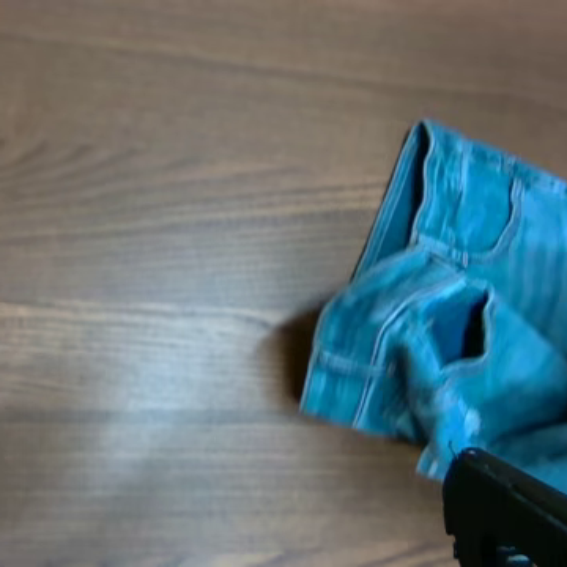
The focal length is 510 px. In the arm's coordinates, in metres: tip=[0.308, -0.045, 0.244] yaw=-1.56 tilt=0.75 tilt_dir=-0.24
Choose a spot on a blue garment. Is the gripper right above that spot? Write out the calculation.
Blue garment: at (512, 336)
Where the gripper would land: (119, 436)
Gap right in the image ≈ 0.245 m
Gap up in the image ≈ 0.063 m
Image right, in the arm's axes = (cos(yaw), sin(yaw)) = (cos(-1.56), sin(-1.56)) = (0.011, -1.000)
Image up, in the arm's axes = (-sin(yaw), cos(yaw)) = (1.000, 0.011)
Move = gap right * image right + gap up * image up = 0.245 * (0.011, -1.000) + 0.063 * (1.000, 0.011) = (0.066, -0.244) m
New position = tip + move = (0.308, -0.045) + (0.066, -0.244) = (0.374, -0.289) m
Length of the move = sqrt(0.066^2 + (-0.244)^2) = 0.253 m
Lined up (within 0.02 m)? 0.253 >= 0.02, so no
